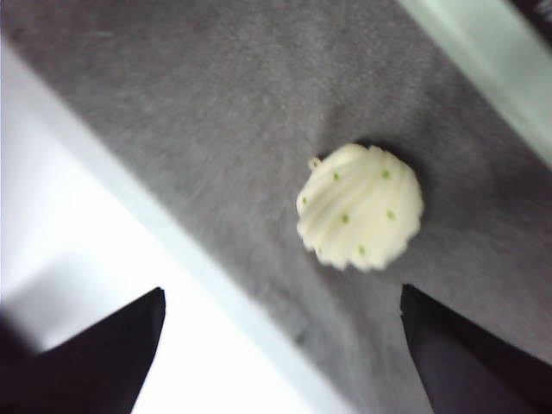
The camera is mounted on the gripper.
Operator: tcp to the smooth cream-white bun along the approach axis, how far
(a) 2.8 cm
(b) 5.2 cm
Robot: (b) 5.2 cm
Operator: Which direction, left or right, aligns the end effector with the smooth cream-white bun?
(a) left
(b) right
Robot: (b) right
